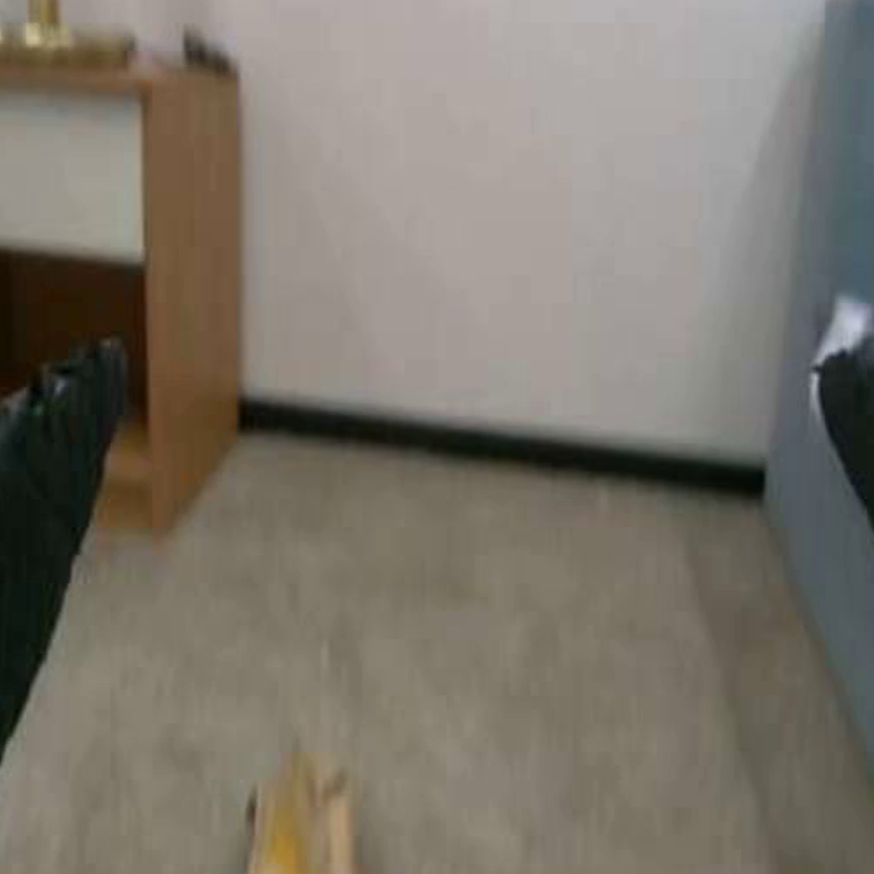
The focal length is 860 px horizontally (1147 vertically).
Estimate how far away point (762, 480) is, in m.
1.301
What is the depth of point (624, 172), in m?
1.247
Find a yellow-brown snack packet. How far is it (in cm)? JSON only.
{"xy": [302, 846], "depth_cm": 64.1}
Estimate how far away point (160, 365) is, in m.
1.071
